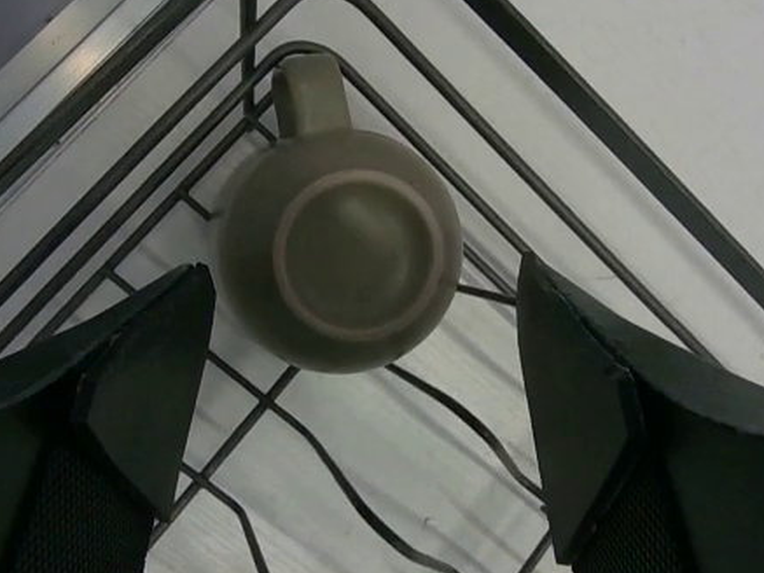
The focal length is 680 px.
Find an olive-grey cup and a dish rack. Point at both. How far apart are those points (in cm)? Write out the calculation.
Olive-grey cup: pixel (340, 247), depth ≈ 15.4 cm
Dish rack: pixel (612, 131), depth ≈ 13.7 cm
Offset in the image plane ≈ 6.1 cm
Depth offset = 15.4 - 13.7 = 1.7 cm
Total distance = √(offset in the image plane² + depth offset²) = √(6.1² + 1.7²) = 6.3 cm
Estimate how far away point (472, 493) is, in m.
0.25
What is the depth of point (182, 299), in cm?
13.0
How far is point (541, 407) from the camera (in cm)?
12.8
